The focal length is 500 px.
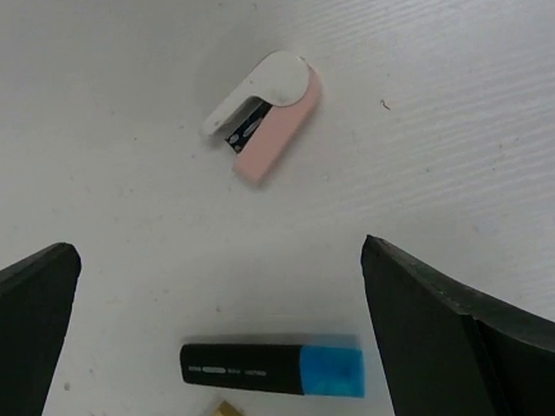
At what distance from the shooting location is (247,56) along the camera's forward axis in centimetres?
26.7

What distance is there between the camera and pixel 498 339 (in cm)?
7.9

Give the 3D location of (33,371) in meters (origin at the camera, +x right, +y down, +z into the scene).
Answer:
(-0.057, 0.038, 0.114)

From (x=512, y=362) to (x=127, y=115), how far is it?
25.9 centimetres

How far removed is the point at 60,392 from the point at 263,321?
157 mm

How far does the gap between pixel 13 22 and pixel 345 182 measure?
0.743ft

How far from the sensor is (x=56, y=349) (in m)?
0.13

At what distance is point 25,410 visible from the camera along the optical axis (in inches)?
4.36

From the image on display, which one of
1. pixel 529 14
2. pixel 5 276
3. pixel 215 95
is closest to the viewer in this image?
pixel 5 276

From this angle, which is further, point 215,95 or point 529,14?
point 215,95

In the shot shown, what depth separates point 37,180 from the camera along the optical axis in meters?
0.31

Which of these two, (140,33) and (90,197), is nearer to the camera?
(140,33)

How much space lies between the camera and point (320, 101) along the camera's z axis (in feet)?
0.86

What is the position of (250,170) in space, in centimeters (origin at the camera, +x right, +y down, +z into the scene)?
(-1.4, -2.0, 25.7)

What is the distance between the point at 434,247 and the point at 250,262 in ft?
0.32

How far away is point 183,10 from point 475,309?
235 mm

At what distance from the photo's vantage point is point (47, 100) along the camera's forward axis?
297mm

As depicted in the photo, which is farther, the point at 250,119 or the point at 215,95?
the point at 215,95

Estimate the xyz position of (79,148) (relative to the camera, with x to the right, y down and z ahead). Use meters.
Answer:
(-0.123, -0.037, 0.298)

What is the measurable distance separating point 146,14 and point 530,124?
209mm

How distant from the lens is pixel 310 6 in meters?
0.26

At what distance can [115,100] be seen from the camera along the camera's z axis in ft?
0.94

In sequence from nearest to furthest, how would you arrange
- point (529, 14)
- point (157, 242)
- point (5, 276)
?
1. point (5, 276)
2. point (529, 14)
3. point (157, 242)
